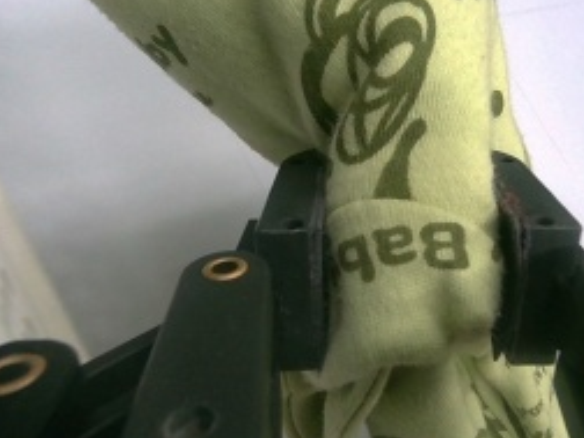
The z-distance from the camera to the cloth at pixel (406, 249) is 8 cm.
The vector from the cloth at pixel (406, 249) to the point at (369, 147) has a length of 2 cm.
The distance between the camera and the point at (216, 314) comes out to 7 cm.
